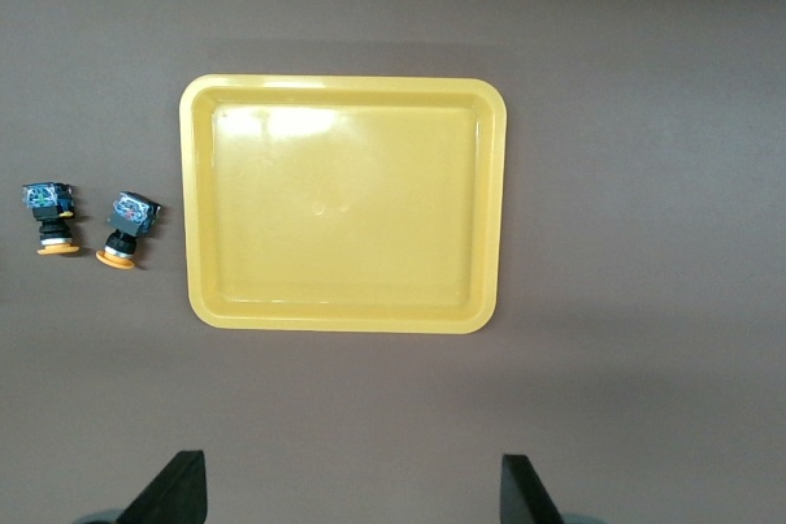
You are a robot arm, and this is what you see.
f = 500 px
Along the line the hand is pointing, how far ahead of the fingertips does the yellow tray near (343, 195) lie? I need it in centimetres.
40.5 centimeters or so.
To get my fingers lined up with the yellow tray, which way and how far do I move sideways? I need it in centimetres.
3.8 centimeters to the left to line up with the yellow tray.
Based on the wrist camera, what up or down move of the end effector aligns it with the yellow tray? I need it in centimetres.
Shift 10.8 centimeters up to line up.
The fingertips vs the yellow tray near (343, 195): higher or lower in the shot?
In the shot, the fingertips appear lower than the yellow tray near (343, 195).
